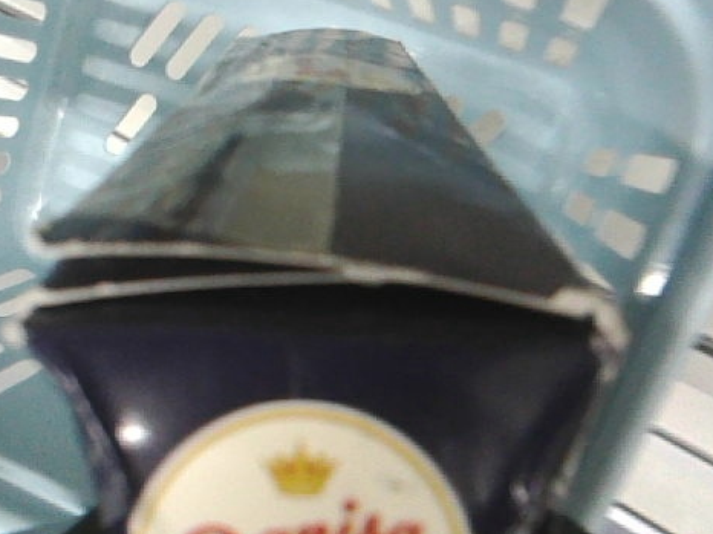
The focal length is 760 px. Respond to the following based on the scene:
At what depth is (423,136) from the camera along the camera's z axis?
10.9 centimetres

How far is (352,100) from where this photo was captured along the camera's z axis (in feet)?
0.386

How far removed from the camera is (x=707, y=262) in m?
0.158

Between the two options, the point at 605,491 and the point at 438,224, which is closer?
the point at 438,224

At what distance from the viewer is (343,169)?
0.287ft

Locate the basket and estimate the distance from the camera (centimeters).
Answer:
(586, 26), 18.8 centimeters

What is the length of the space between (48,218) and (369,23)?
165 mm

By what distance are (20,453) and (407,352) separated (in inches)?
6.88

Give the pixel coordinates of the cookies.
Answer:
(311, 363)

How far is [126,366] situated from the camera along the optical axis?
0.064m

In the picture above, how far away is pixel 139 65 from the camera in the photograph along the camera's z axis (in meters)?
0.311

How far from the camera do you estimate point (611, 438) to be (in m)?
0.172

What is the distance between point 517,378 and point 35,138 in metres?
0.308

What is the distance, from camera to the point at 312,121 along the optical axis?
0.340 feet

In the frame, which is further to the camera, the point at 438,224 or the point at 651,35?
the point at 651,35

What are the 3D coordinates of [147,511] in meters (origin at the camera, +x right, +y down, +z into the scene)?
(-0.016, 0.018, 0.056)

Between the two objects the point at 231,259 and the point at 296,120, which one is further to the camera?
the point at 296,120

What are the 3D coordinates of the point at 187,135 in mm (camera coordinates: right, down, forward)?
(-23, -18, 103)
